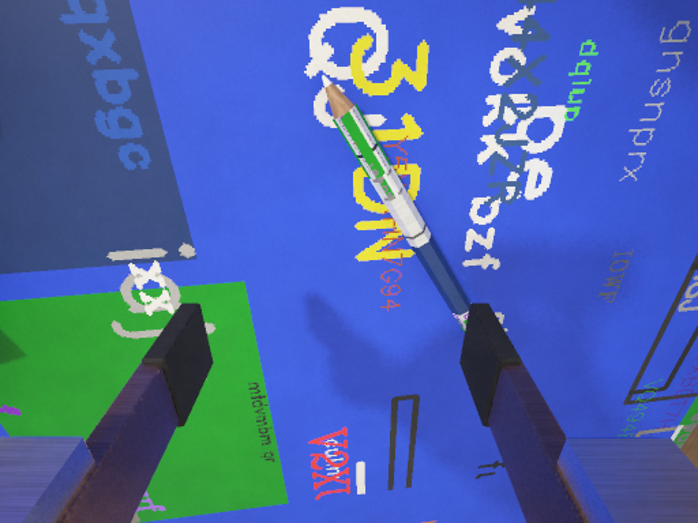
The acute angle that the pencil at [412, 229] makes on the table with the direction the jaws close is 58 degrees.
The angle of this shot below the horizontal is 60 degrees.
